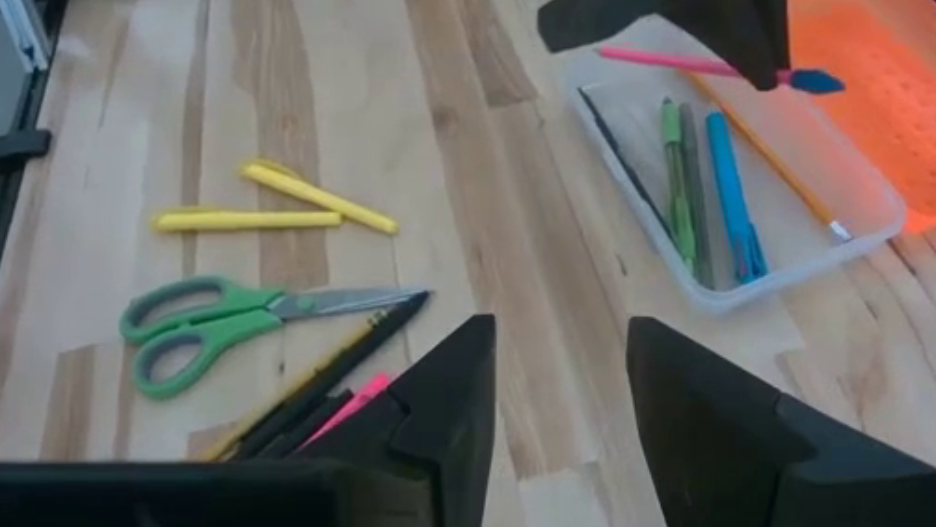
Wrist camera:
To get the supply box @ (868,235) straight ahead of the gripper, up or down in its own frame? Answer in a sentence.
In the gripper's own frame, the vertical direction toward the supply box @ (868,235) is down.

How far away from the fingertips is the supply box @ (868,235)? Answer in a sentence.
The separation between the fingertips and the supply box @ (868,235) measures 29.4 cm.

